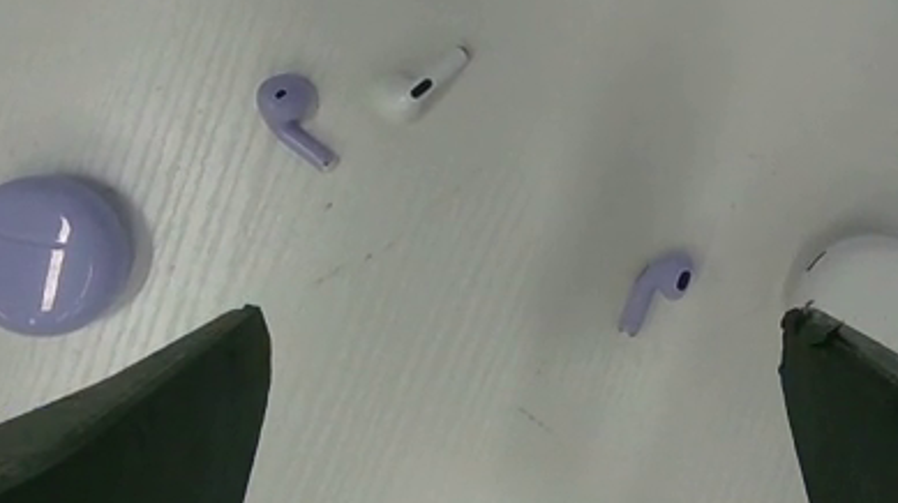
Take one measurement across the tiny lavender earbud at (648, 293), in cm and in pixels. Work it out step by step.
Physical size ≈ 2.9 cm
Edge pixels: (622, 317), (691, 258)
Apparent size = √((691 − 622)² + (317 − 258)²) = 91 px
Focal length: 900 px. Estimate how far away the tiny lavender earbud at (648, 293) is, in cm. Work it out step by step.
Distance = focal length × physical size ÷ apparent size = 900 × 2.9 ÷ 91 = 28.7 cm
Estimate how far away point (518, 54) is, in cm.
28.9
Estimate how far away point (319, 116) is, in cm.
28.7
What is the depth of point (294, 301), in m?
0.29
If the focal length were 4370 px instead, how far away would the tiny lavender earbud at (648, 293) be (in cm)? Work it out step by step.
Distance = focal length × physical size ÷ apparent size = 4370 × 2.9 ÷ 91 = 139.3 cm
